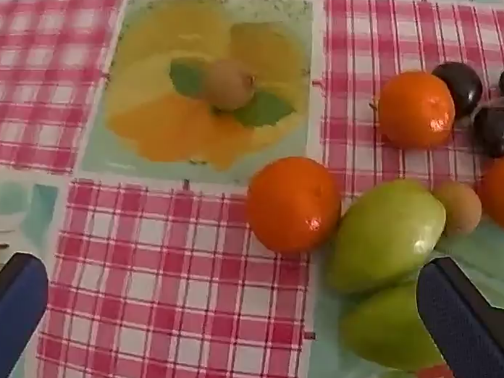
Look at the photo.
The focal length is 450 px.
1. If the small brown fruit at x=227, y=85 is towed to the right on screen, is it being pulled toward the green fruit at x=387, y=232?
yes
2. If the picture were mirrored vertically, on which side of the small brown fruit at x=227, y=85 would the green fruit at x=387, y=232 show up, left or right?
right
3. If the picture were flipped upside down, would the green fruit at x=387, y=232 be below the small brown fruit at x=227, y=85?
no
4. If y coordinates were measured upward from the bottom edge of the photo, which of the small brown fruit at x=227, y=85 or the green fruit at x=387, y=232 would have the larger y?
the small brown fruit
